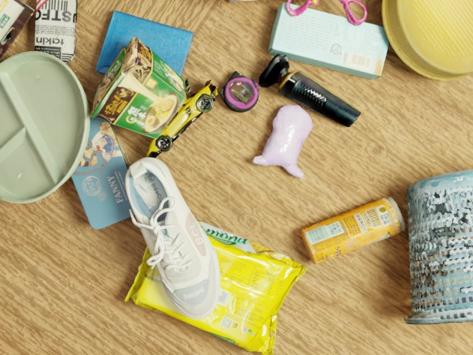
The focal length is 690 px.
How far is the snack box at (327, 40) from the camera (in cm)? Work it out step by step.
Endpoints: (272, 26), (386, 55)
Actual span ~ 17.9 cm
Span in the image = sqrt((386 - 272)**2 + (55 - 26)**2) = 118 px
Depth = focal length * actual span / span in the image = 690 * 17.9 / 118 = 104.7 cm
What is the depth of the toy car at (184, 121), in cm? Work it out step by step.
Endpoints: (146, 155), (217, 87)
Actual span ~ 14.9 cm
Span in the image = sqrt((217 - 146)**2 + (155 - 87)**2) = 98 px
Depth = focal length * actual span / span in the image = 690 * 14.9 / 98 = 104.9 cm
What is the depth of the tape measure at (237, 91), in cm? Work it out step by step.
Endpoints: (225, 83), (255, 104)
Actual span ~ 5.7 cm
Span in the image = sqrt((255 - 225)**2 + (104 - 83)**2) = 37 px
Depth = focal length * actual span / span in the image = 690 * 5.7 / 37 = 106.3 cm
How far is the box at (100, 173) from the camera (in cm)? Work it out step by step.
Endpoints: (90, 119), (128, 218)
Actual span ~ 16.2 cm
Span in the image = sqrt((128 - 90)**2 + (218 - 119)**2) = 106 px
Depth = focal length * actual span / span in the image = 690 * 16.2 / 106 = 105.5 cm
